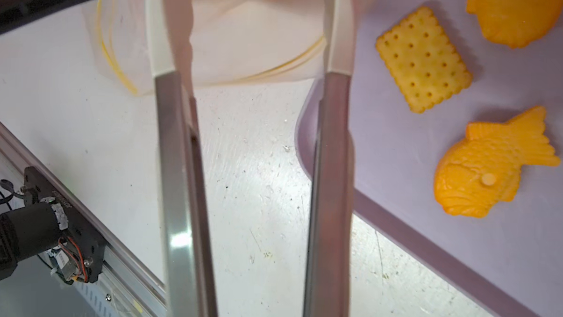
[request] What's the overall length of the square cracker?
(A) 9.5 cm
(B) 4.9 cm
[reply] B
